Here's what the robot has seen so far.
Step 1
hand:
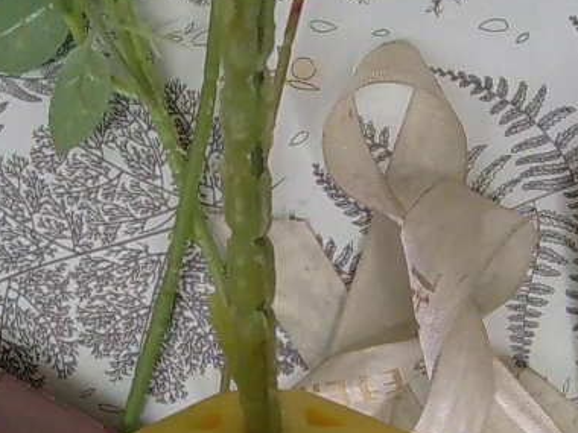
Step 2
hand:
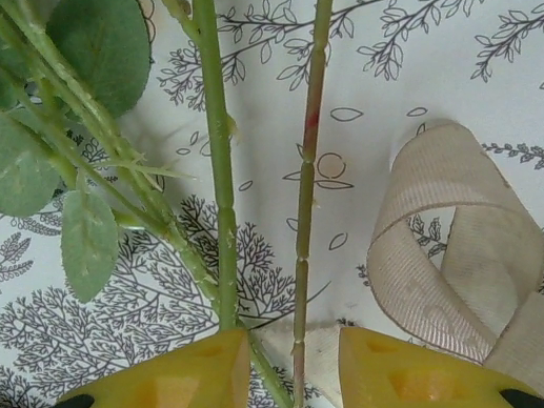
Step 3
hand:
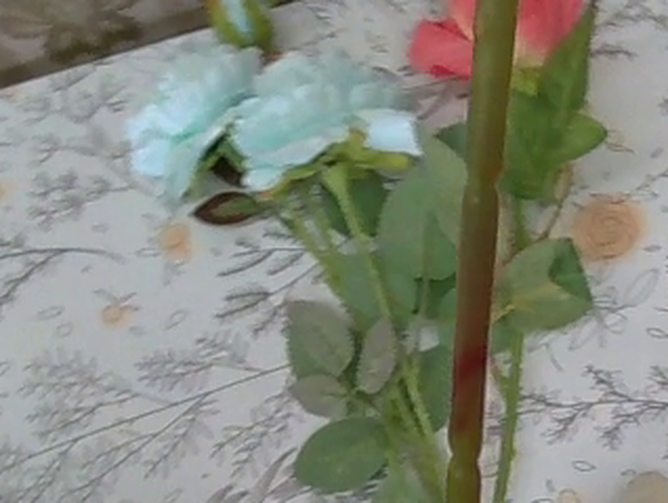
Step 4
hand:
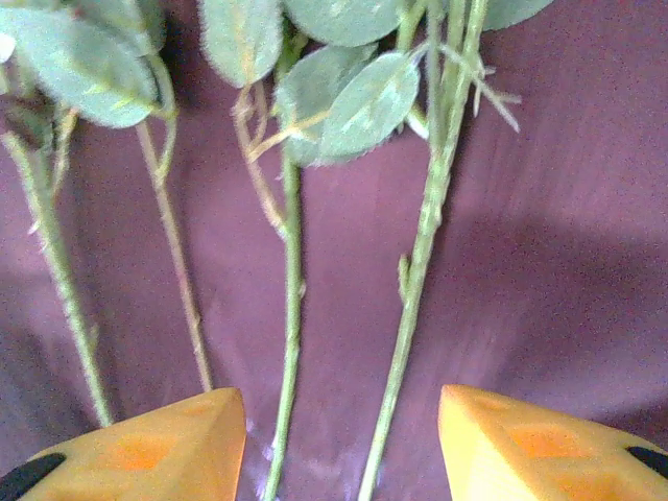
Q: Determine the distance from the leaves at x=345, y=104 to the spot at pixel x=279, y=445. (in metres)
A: 0.143
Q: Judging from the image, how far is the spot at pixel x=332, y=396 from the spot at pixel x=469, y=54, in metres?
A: 0.125
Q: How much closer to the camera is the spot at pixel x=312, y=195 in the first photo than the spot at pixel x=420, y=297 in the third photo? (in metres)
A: 0.138
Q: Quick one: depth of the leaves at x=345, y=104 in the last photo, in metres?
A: 0.108
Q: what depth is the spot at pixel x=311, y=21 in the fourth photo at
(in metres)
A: 0.106
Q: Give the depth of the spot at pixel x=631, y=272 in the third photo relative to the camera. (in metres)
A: 0.334
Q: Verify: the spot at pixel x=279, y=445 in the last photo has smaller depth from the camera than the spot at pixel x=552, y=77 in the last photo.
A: nope
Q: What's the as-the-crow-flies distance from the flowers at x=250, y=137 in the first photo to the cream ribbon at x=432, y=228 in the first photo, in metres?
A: 0.104
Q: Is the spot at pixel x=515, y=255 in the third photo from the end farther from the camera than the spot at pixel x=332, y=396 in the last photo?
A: nope
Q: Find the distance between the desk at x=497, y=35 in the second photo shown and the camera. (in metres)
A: 0.094
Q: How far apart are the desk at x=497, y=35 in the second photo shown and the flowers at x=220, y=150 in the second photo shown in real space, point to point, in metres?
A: 0.072
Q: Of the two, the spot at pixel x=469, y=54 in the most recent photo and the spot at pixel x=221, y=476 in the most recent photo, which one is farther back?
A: spot at pixel x=469, y=54 in the most recent photo
